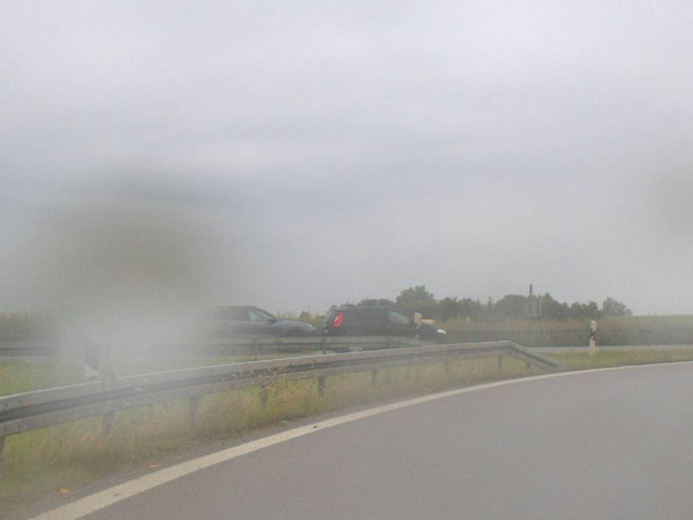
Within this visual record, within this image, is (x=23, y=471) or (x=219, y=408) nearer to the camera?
(x=23, y=471)

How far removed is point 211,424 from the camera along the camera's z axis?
39.4ft

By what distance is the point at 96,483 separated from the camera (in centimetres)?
877

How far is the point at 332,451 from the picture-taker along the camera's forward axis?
10.9 meters

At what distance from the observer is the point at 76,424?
10.7 m

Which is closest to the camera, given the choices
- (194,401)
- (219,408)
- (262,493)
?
(262,493)

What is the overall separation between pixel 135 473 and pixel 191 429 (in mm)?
2164

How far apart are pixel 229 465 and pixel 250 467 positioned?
7.6 inches

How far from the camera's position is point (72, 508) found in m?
7.70

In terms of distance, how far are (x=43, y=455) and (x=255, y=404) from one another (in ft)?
16.0

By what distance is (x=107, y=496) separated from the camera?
8157 millimetres

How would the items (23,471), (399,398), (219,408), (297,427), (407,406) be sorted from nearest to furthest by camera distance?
(23,471), (219,408), (297,427), (407,406), (399,398)

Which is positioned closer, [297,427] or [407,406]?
[297,427]

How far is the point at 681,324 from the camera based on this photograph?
165 feet

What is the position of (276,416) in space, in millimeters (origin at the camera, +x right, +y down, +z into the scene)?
(-872, 1863, 13514)

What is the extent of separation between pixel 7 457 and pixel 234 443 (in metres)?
2.98

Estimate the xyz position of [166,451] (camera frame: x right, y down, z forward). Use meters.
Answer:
(-1.75, 1.78, 10.57)

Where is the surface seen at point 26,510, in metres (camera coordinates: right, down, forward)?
(-2.22, 1.66, 7.59)

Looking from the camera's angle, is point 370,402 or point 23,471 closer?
point 23,471

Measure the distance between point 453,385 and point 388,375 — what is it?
134cm

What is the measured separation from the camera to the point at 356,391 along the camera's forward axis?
16.9 m

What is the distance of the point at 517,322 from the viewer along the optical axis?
159ft

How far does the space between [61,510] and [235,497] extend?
1.35 meters
